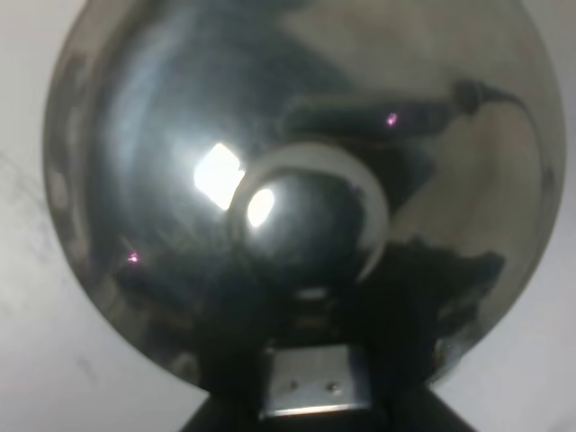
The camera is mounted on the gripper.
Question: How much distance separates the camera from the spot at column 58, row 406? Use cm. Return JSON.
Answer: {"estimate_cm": 28.3}

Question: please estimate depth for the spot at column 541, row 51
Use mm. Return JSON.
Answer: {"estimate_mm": 271}

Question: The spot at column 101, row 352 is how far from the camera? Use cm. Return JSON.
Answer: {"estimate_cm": 28.1}

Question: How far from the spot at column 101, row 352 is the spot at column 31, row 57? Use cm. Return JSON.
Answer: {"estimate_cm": 14.7}

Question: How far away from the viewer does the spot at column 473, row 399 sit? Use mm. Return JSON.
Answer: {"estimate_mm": 302}

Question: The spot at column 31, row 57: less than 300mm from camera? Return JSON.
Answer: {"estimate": true}

